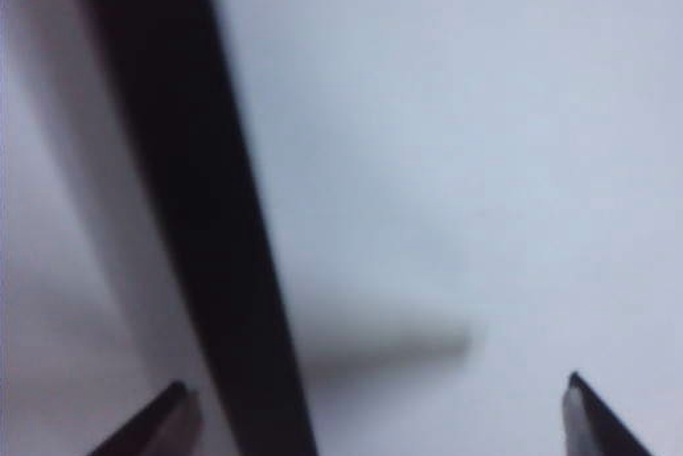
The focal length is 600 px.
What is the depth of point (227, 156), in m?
0.090
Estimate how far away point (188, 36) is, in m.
0.081
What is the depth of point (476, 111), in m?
0.094
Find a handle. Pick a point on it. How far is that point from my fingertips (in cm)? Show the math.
Where the fingertips would meet: pixel (374, 397), depth ≈ 9.5 cm
Handle: pixel (184, 169), depth ≈ 9.0 cm
Forward = object depth − fingertip depth = 9.0 − 9.5 = -0.5 cm
Right of the fingertips ≈ -2.8 cm
Down from the fingertips ≈ -3.6 cm
Distance = √(forward² + right² + down²) = √((-0.5)² + (-2.8)² + (-3.6)²) = 4.6 cm
